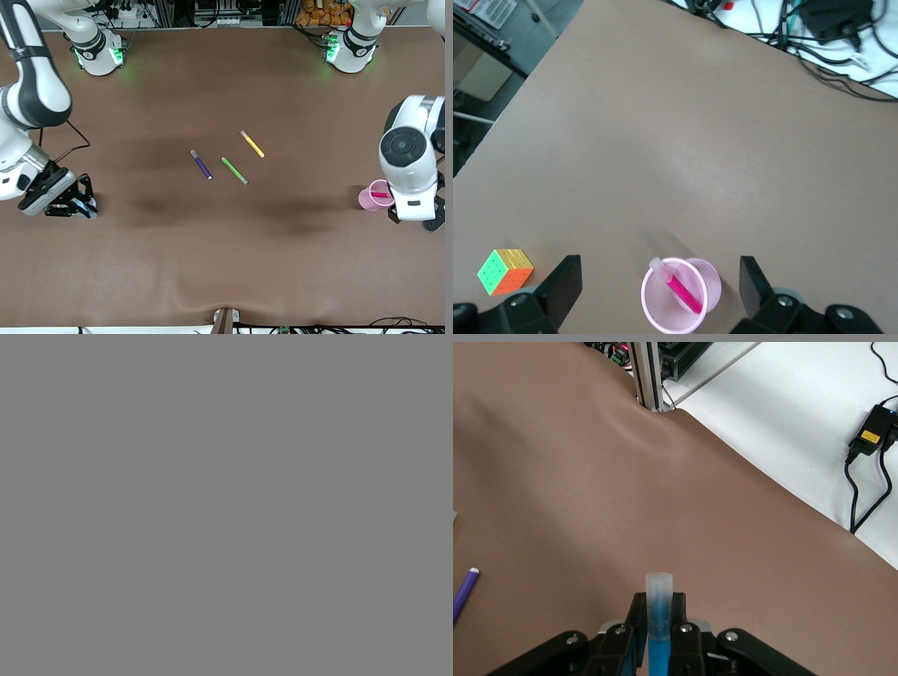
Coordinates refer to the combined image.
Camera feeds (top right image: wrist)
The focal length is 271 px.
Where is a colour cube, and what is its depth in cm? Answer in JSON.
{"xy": [504, 271], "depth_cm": 49.4}
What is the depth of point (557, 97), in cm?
64.6
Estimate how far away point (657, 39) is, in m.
0.581
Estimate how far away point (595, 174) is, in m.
0.547
